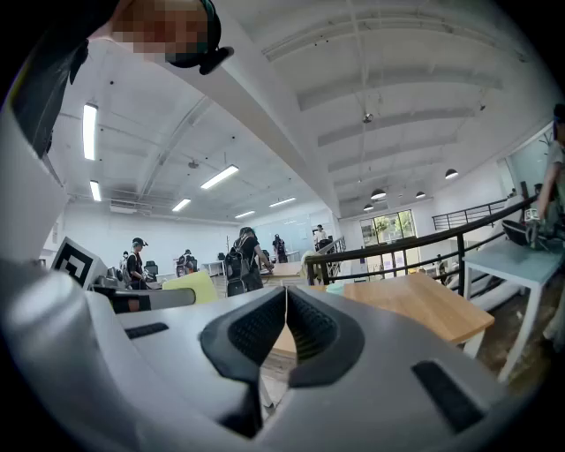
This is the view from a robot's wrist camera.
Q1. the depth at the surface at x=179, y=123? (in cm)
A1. Somewhere near 159.0 cm.

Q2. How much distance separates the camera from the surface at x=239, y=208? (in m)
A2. Its depth is about 6.582 m.

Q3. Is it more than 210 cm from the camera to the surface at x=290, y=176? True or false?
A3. True.

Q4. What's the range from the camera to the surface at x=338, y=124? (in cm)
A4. Around 258.9 cm.

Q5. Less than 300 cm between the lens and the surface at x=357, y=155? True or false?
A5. False.

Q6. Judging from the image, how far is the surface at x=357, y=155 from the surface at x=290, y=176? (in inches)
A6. Around 94.4 in, point to point.

